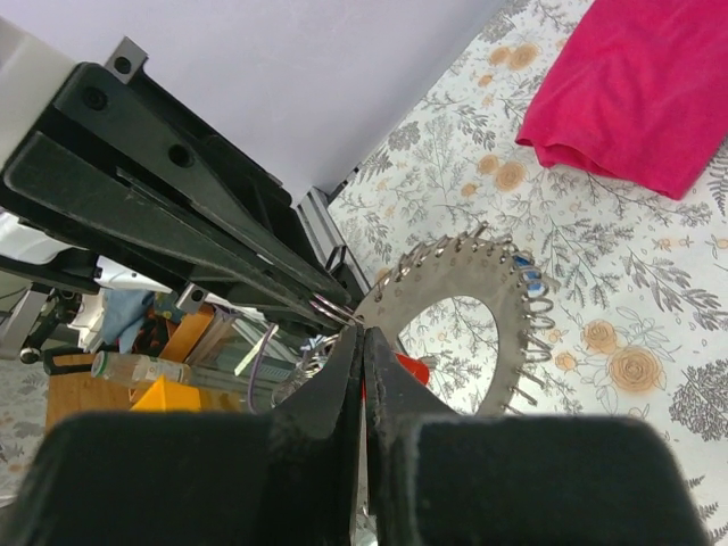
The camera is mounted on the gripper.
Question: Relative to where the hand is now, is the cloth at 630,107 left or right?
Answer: right

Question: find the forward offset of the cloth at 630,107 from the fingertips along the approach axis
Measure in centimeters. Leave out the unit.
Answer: 32.6

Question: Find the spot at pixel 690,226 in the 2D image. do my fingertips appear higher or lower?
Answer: lower

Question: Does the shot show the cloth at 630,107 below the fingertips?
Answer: no

